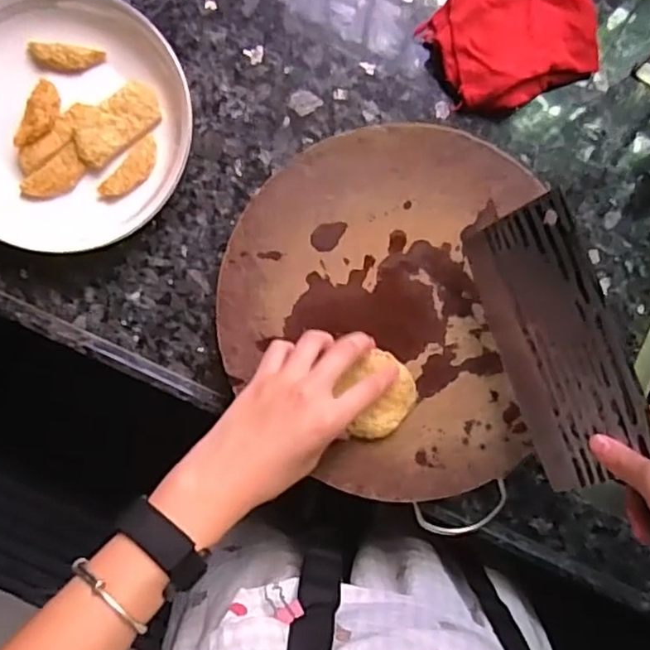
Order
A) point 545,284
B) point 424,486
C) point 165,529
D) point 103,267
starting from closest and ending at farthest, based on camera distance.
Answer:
point 165,529 → point 545,284 → point 424,486 → point 103,267

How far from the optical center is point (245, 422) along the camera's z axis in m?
0.42

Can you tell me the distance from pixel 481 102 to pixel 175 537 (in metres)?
0.40

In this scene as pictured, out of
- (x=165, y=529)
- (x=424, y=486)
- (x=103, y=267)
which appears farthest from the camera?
(x=103, y=267)

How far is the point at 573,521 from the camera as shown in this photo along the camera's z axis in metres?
0.55

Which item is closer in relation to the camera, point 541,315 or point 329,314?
point 541,315

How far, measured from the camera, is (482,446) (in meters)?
0.50

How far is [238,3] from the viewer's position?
54.0 cm

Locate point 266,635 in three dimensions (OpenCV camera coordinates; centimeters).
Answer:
(-3.7, 19.8, 41.5)

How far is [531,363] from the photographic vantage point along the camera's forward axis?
0.45m

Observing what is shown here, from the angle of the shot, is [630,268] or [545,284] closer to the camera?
[545,284]

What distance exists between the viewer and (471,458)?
0.50 metres

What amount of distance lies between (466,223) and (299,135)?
15.7 centimetres

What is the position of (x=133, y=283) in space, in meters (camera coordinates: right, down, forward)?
(-0.156, -0.034, 0.546)

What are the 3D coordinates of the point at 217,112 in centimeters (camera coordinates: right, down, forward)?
(-8.7, -17.3, 54.2)

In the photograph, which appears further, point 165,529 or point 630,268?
point 630,268

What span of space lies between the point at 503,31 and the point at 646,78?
0.13 m

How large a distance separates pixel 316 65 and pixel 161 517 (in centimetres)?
37.2

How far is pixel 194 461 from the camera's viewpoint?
40.9 cm

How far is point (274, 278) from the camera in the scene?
0.50 meters

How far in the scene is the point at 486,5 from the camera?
512 mm

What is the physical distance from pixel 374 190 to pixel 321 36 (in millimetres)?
143

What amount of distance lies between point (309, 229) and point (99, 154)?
0.576ft
